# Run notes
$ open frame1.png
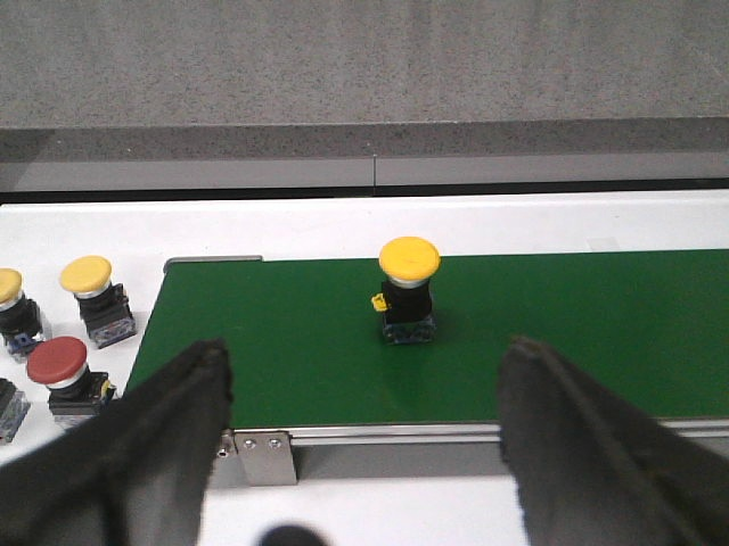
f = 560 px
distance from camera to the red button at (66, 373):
37.1 cm.
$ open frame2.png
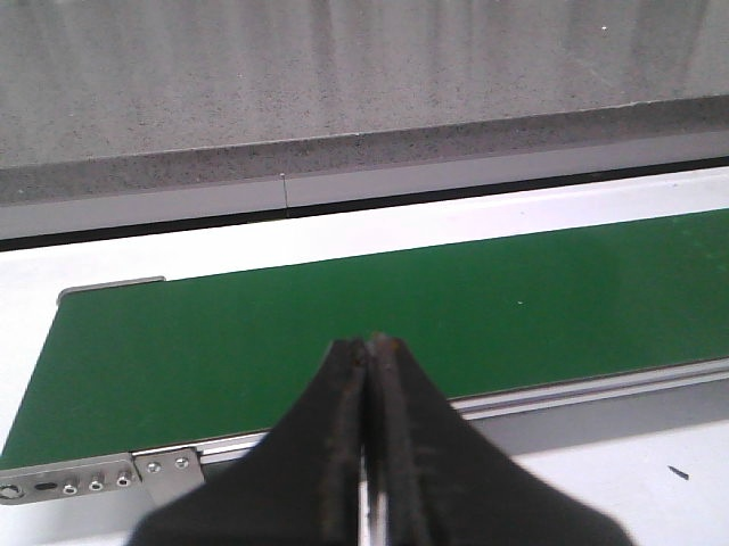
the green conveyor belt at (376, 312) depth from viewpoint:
40.0 cm.
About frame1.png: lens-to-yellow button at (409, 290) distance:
36.2 cm.
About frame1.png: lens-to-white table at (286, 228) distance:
58.6 cm.
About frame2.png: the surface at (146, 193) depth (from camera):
57.8 cm.
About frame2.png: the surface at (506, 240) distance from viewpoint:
45.9 cm.
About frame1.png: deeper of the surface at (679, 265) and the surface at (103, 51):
The surface at (103, 51).
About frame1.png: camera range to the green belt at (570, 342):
38.7 cm.
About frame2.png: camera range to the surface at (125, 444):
32.1 cm.
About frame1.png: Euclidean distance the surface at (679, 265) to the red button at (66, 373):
45.1 cm.
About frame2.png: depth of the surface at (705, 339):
36.6 cm.
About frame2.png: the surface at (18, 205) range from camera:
56.3 cm.
